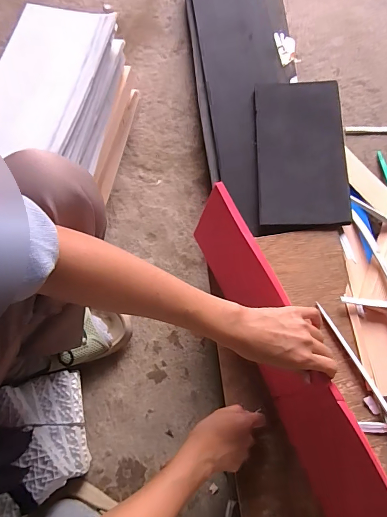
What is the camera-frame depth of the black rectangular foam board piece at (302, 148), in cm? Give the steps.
Edge pixels: (293, 83), (305, 229)
True size across the line of sight ~ 25.6 cm
Size in pixels = sqrt((305 - 293)**2 + (229 - 83)**2) = 146 px
Focal length ~ 350 px
Distance = focal length * true size / size in pixels = 350 * 25.6 / 146 = 61.4 cm
